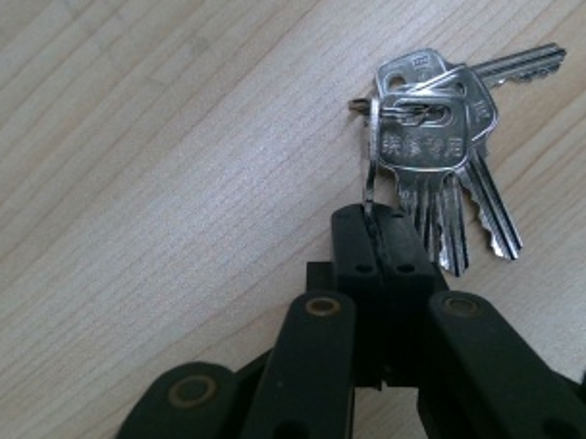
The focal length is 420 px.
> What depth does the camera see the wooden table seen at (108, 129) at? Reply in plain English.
Roughly 119mm.
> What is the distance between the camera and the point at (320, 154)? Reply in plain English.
I'd estimate 113mm.
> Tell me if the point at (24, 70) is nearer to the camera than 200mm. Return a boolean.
true
